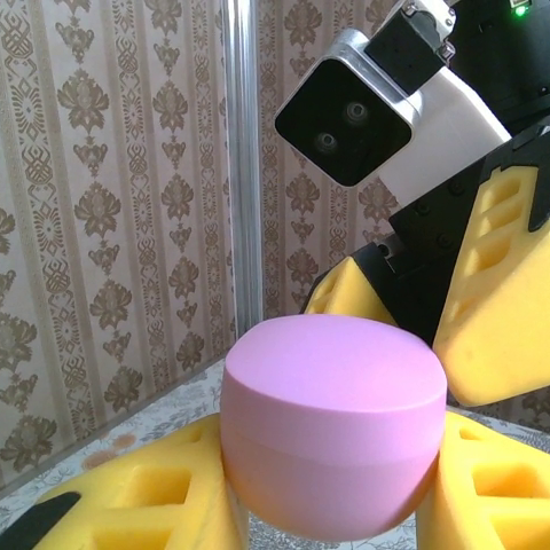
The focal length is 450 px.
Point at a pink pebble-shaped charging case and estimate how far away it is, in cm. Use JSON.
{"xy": [334, 398], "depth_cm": 6.3}
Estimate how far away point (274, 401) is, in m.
0.063
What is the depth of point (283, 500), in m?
0.065
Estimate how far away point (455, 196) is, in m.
0.155
